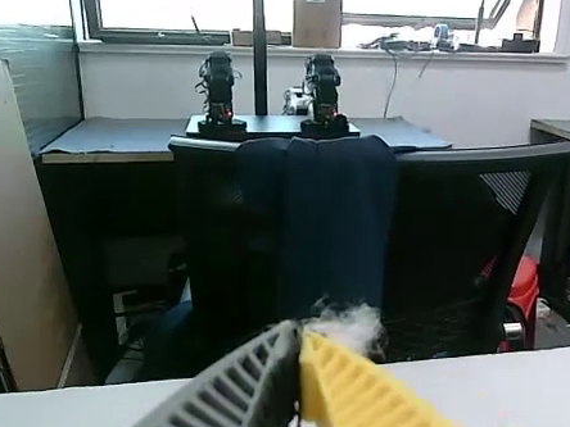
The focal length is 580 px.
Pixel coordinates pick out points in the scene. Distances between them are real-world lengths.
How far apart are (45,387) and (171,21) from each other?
113.4 centimetres

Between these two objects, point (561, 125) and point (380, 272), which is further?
point (561, 125)

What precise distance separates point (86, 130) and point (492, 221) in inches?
53.79

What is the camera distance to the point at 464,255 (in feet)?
2.278

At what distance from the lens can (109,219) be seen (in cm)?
152.1

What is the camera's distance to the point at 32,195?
130.2cm

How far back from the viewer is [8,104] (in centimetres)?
123.9

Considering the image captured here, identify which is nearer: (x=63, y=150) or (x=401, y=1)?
(x=63, y=150)

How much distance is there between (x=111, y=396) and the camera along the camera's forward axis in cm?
50.4

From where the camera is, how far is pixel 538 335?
1.627 m

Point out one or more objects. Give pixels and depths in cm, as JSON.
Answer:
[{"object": "dark jacket", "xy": [322, 216], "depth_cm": 53.2}]

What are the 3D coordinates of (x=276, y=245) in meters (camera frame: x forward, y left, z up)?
(0.553, 0.008, -0.031)

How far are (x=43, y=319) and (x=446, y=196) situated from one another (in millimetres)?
951

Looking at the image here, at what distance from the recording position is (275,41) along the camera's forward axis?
1805 mm

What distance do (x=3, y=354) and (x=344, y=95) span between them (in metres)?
1.216

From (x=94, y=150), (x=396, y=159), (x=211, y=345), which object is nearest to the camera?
(x=396, y=159)

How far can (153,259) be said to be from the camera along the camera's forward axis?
155.8cm

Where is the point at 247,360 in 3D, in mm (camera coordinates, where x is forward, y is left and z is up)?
(104, 7, -26)
